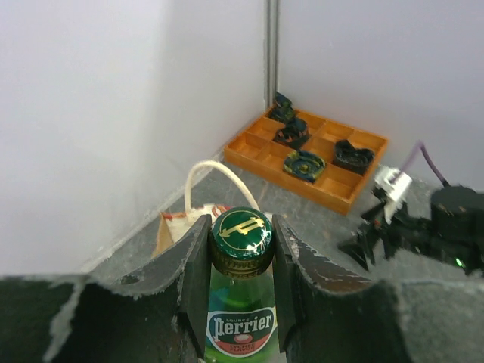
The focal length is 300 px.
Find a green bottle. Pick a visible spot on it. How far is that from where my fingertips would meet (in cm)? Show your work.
Where the fingertips would meet: at (241, 219), depth ≈ 14.9 cm
Green bottle: at (240, 321), depth ≈ 12.8 cm
Forward = object depth - fingertip depth = 12.8 - 14.9 = -2.1 cm
Right of the fingertips ≈ 0.0 cm
Down from the fingertips ≈ 4.2 cm
Straight-line distance = sqrt(forward^2 + right^2 + down^2) = sqrt((-2.1)^2 + 0.0^2 + 4.2^2) = 4.7 cm
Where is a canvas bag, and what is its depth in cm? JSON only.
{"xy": [175, 224], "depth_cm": 50.4}
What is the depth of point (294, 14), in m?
0.720
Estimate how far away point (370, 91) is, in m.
0.725
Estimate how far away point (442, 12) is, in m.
0.550
